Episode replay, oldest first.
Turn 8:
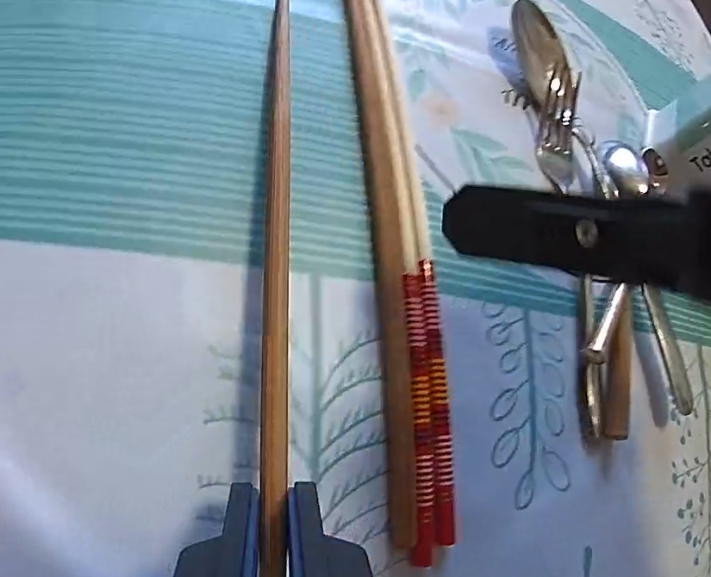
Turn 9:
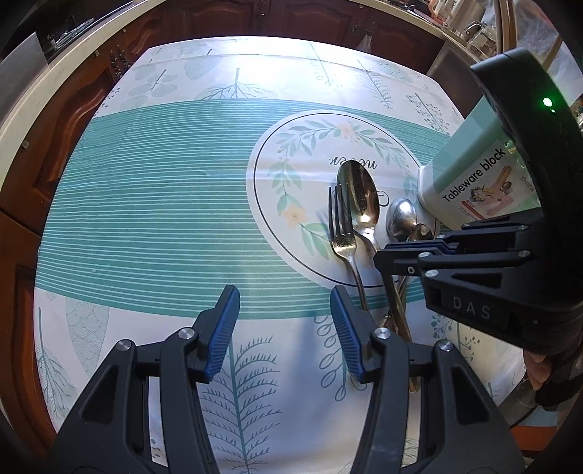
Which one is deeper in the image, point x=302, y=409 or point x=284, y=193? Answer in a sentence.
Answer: Point x=284, y=193, it's more distant.
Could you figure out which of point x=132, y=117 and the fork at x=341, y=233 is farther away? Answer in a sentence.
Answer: Point x=132, y=117 is farther.
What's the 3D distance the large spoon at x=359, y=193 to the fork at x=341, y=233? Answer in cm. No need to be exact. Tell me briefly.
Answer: Best guess: 4 centimeters.
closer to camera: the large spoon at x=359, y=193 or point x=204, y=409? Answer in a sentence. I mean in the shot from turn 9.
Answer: Point x=204, y=409 sits closer.
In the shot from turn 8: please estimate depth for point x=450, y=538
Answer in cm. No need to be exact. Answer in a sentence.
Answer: That's 16 centimeters.
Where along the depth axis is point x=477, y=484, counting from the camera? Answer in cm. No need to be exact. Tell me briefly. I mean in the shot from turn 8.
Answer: Close to 18 centimeters.
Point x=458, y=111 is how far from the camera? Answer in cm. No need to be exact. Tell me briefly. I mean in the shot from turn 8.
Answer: Roughly 22 centimeters.
